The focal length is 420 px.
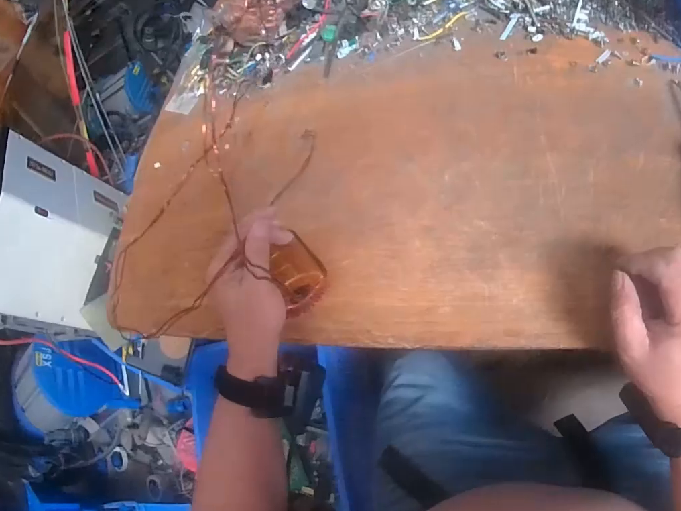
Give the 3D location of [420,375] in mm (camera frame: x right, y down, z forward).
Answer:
(112, 174, 575)

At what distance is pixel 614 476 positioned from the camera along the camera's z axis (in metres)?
0.298

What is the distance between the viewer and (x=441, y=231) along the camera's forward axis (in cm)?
36.6

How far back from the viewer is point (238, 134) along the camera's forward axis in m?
0.542

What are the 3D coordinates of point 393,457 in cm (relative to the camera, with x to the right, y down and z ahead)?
(5.7, 25.3, 47.4)

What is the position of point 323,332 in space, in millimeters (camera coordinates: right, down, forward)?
(-17, 73, 391)

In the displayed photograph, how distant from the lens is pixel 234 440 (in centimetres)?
31.6

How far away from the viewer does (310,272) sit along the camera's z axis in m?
0.364

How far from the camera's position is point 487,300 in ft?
1.073

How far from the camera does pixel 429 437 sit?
1.570 feet

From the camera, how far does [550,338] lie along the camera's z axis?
11.62 inches

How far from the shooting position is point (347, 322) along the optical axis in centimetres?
38.5
